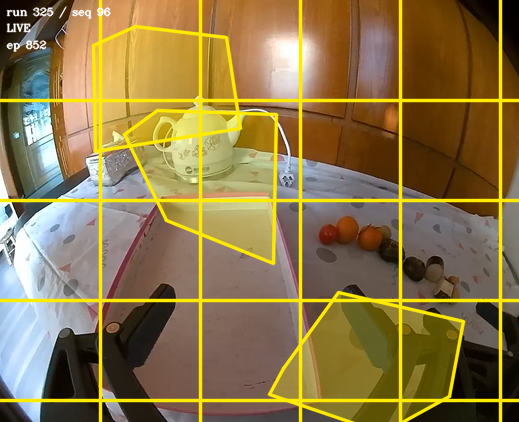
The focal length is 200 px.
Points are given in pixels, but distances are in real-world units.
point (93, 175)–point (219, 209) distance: 441 millimetres
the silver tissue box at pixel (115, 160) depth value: 417 millimetres
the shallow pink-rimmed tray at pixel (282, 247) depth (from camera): 226 millimetres
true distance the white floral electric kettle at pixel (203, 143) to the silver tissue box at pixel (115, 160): 274 millimetres
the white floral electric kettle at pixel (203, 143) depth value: 377 millimetres
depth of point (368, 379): 118 millimetres
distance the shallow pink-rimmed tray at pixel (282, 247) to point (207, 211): 153 millimetres
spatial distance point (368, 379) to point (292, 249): 187 millimetres
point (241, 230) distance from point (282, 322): 147 millimetres
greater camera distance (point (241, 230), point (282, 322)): point (241, 230)
